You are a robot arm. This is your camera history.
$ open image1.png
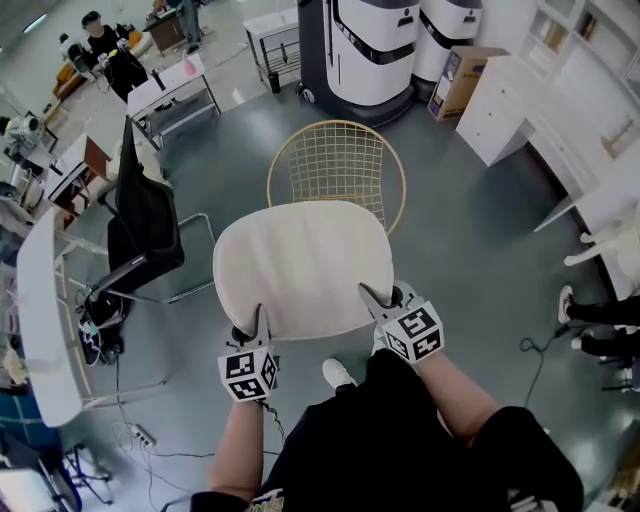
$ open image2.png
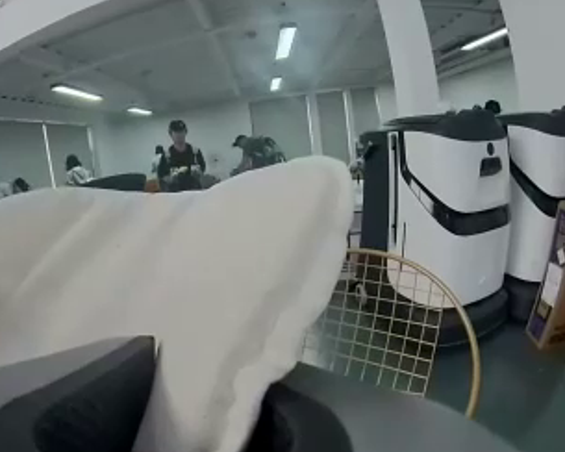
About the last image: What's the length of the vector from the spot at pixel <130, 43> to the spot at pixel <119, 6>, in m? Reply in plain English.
approx 1.44 metres

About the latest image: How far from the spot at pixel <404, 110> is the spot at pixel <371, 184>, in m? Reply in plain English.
I'd say 0.75 metres.

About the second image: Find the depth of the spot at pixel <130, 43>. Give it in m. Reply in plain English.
I'd say 2.77 metres.

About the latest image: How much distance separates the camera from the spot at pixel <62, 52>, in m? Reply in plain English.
Close to 2.36 metres.

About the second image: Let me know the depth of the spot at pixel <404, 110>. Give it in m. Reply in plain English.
The spot at pixel <404, 110> sits about 1.96 metres away.

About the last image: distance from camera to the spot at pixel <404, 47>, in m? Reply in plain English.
The camera is 1.76 metres from the spot at pixel <404, 47>.

